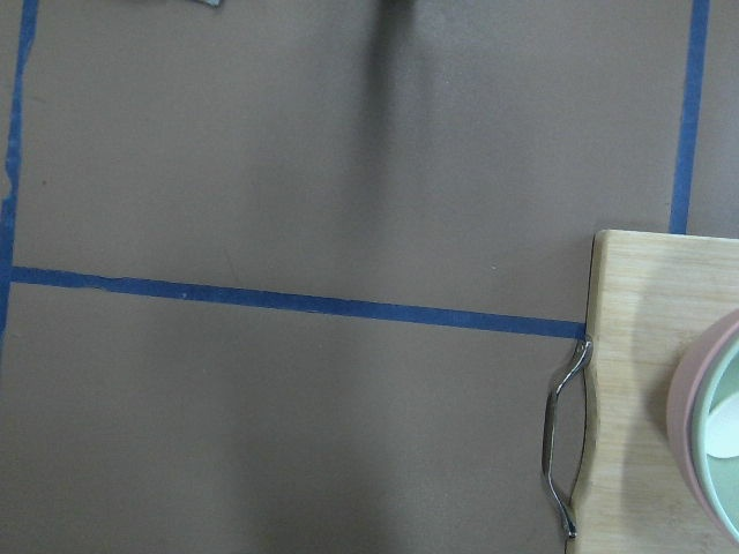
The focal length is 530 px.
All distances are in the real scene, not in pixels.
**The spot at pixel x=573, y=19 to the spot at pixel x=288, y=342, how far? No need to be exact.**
They're about 26 cm apart.

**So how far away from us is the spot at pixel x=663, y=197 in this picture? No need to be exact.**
Looks like 31 cm.

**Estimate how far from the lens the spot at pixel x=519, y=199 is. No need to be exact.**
That's 32 cm.

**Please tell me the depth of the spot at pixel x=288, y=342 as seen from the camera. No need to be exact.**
It's about 32 cm away.

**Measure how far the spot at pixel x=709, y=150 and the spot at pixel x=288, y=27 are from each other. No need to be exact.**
Looks like 26 cm.

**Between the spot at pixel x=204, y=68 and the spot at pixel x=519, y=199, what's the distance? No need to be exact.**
I'd say 20 cm.

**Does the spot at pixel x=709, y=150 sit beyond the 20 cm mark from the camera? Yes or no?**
Yes.

